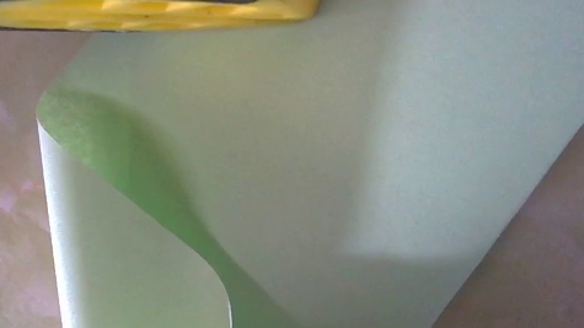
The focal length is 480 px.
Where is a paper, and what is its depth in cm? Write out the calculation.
Pixel: (338, 160)
Opposite edges: (47, 180), (557, 154)
Size in the image = sqrt((557 - 47)**2 + (180 - 154)**2) = 511 px
Physical size ~ 10.8 cm
Distance = focal length * physical size / size in the image = 480 * 10.8 / 511 = 10.1 cm
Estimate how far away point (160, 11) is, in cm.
7.2
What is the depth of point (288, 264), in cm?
9.6
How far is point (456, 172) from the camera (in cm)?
8.6
